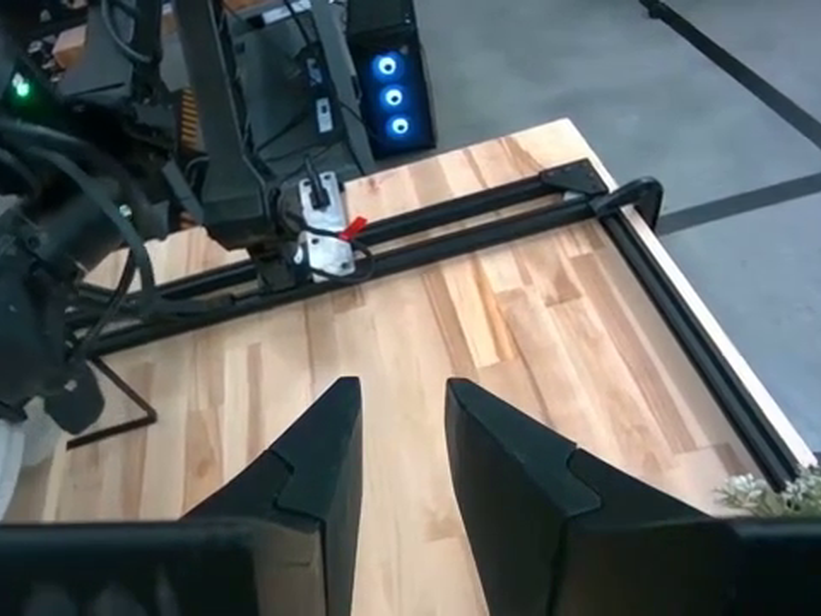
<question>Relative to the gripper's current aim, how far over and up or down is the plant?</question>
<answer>Right by 20.4 cm, down by 12.4 cm</answer>
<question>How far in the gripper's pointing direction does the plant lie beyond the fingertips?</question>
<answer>11.9 cm</answer>
